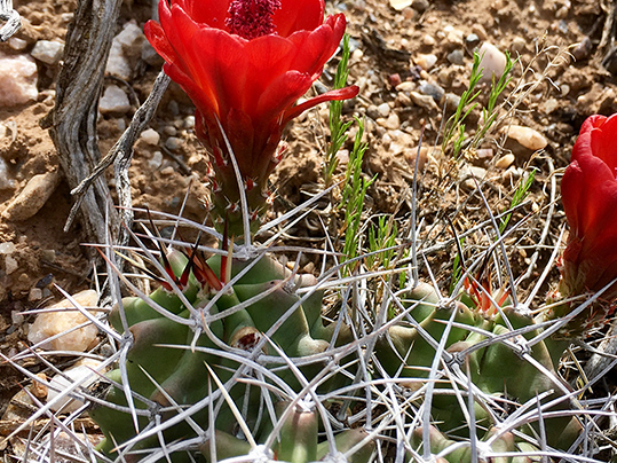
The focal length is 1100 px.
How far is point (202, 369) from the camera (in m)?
0.285
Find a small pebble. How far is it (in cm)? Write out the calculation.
Location: (65, 324)
Edges: (32, 344), (99, 297)
Size in the image = sqrt((99 - 32)^2 + (344 - 297)^2) = 82 px
Physical size: about 2.8 cm
Distance = focal length * physical size / size in the image = 1100 * 2.8 / 82 = 37.6 cm
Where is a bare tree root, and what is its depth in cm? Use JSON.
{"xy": [93, 20], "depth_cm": 37.5}
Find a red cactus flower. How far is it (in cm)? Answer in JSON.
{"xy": [245, 67], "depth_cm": 28.6}
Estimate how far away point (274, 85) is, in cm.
28.7
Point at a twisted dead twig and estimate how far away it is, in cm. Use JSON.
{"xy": [161, 80], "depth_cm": 35.5}
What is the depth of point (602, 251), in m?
0.305
